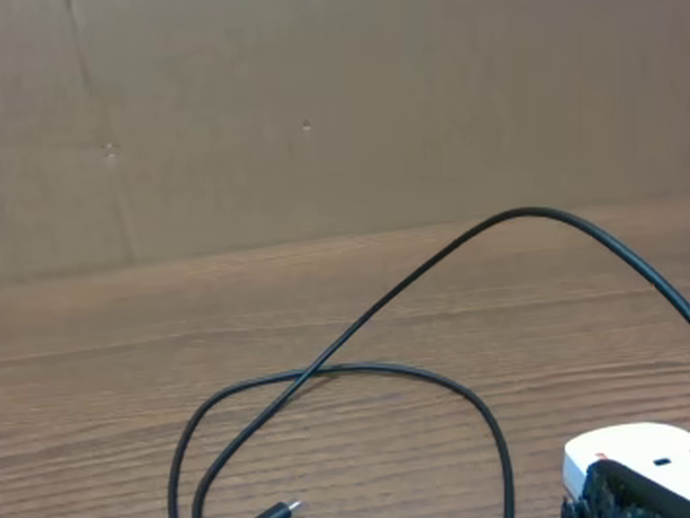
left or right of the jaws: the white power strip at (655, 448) right
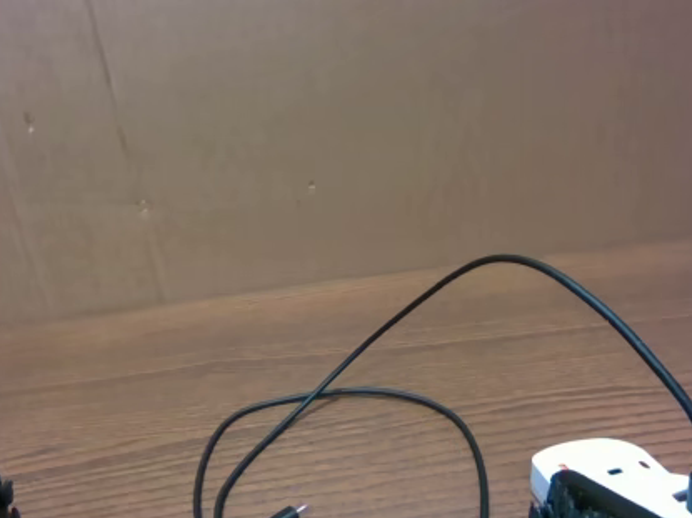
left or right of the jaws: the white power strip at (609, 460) right
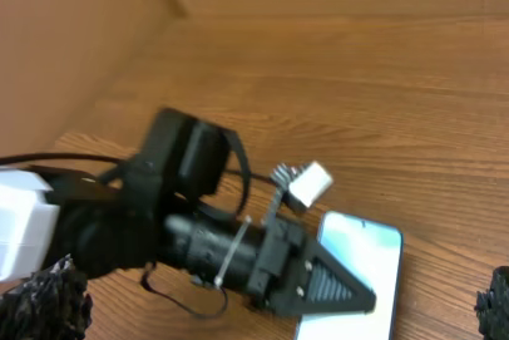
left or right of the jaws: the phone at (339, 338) right
